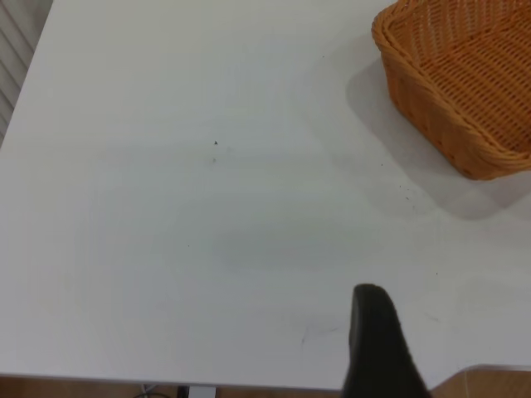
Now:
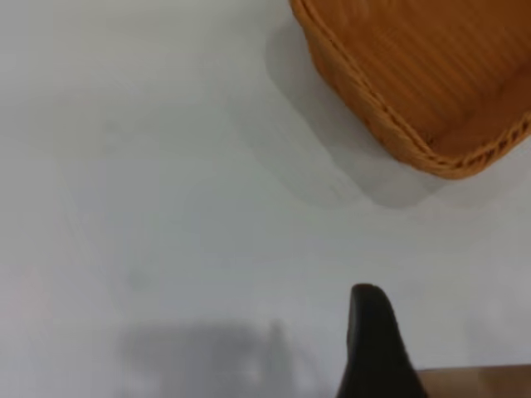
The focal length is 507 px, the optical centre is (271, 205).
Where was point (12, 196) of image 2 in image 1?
[130, 196]
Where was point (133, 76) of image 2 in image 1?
[234, 108]
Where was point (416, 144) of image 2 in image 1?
[487, 140]
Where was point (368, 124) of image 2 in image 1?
[441, 145]
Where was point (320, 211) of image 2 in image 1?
[397, 218]
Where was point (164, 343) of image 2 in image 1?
[250, 325]
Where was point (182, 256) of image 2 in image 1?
[269, 251]
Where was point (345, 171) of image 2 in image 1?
[420, 186]
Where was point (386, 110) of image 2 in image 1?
[458, 113]
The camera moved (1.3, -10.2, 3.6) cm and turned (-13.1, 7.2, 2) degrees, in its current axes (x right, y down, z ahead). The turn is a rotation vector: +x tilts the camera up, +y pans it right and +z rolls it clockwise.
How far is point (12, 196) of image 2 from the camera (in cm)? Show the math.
Same point in image 1: (130, 196)
Lens distortion: small
Without the rotation = (130, 196) rotated by (13.1, -7.2, -2) degrees = (50, 81)
Shift in y = 81 - 196 = -115 px
Pixels from centre = 81 - 205 = -124 px
Depth = (focal length * move down - pixels from centre * move ahead) / shift = (507 * (-10.2) - (-124) * 3.6) / (-115) = (-5171.4 - (-446.4)) / (-115) = -4725 / (-115) = 41.1 cm
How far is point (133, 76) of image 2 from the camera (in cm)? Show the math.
Same point in image 1: (234, 108)
Lens distortion: small
Without the rotation = (234, 108) rotated by (13.1, -7.2, -2) degrees = (158, -21)
Shift in y = -21 - 76 = -97 px
Pixels from centre = -21 - 205 = -226 px
Depth = (focal length * move down - pixels from centre * move ahead) / shift = (507 * (-10.2) - (-226) * 3.6) / (-97) = (-5171.4 - (-813.6)) / (-97) = -4357.8 / (-97) = 44.9 cm
